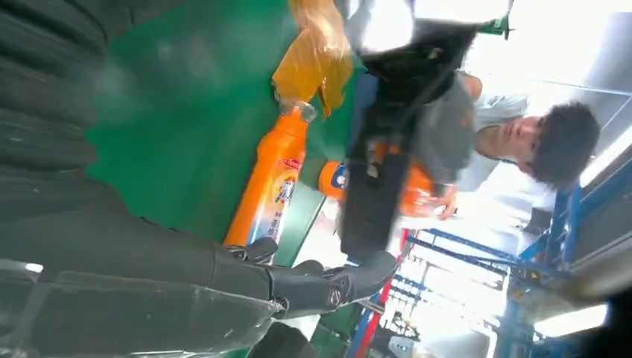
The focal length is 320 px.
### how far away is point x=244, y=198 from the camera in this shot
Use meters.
0.483 meters

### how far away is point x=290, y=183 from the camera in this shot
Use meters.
0.498 meters

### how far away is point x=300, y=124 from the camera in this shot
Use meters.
0.512 meters

